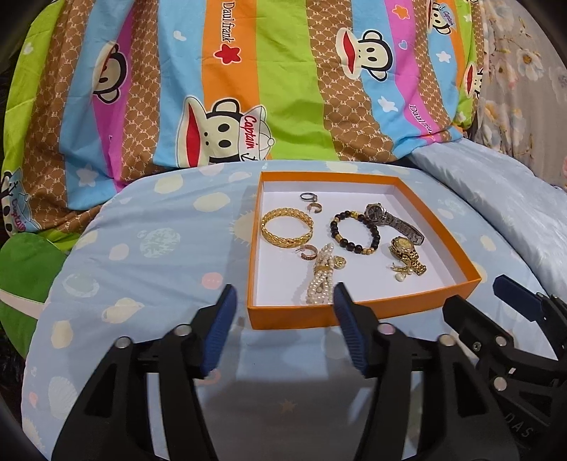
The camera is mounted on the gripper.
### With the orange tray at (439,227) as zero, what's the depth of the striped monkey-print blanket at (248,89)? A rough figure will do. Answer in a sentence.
The striped monkey-print blanket at (248,89) sits 0.21 metres further back.

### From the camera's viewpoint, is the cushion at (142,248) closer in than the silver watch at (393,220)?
Yes.

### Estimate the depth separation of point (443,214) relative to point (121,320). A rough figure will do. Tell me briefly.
0.14 metres more distance.

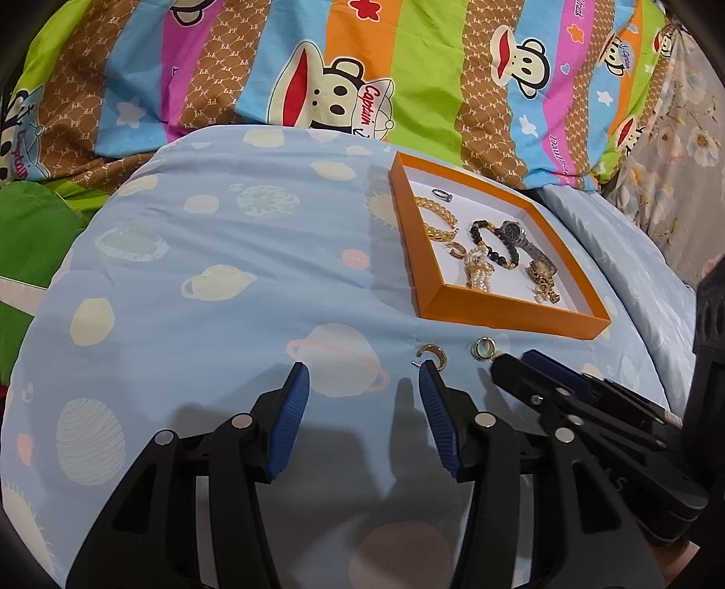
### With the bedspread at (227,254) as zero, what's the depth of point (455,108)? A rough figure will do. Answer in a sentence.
Point (455,108) sits 0.26 metres further back.

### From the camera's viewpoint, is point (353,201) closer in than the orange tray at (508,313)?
No.

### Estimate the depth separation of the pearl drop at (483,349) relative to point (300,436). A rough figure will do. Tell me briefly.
0.06 metres more distance.

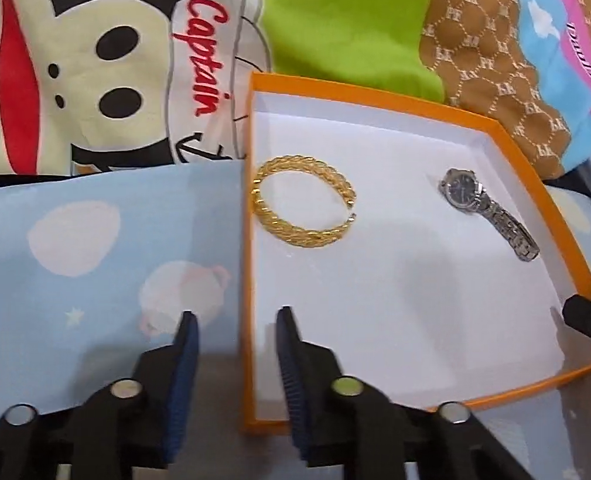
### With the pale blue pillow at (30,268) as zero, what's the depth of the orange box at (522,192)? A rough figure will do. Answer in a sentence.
The orange box at (522,192) sits 0.10 metres further back.

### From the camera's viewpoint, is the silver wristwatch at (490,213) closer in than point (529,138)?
Yes.

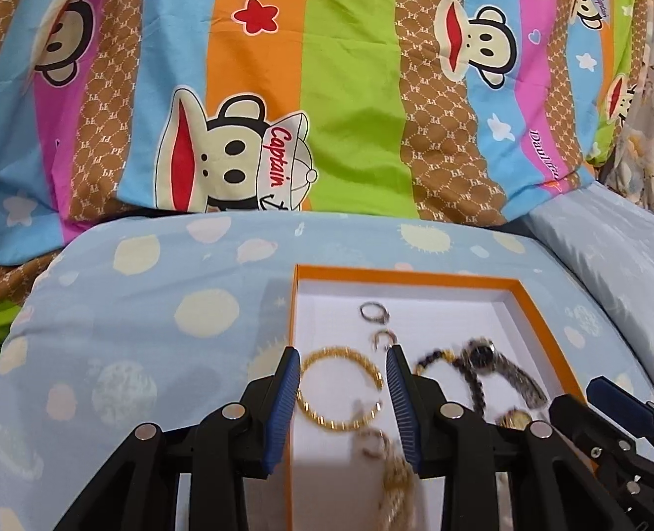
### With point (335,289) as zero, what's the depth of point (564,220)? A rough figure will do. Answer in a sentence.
Point (564,220) sits 0.13 metres further back.

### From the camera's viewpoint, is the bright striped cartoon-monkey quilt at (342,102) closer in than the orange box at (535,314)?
No.

